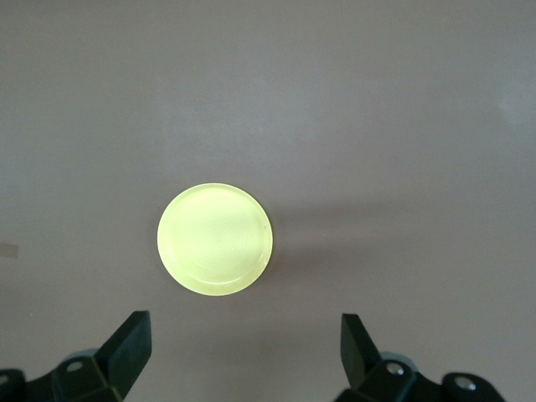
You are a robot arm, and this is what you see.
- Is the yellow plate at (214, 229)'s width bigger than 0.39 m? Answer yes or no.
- No
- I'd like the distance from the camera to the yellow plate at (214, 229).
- It's 53.4 cm away.
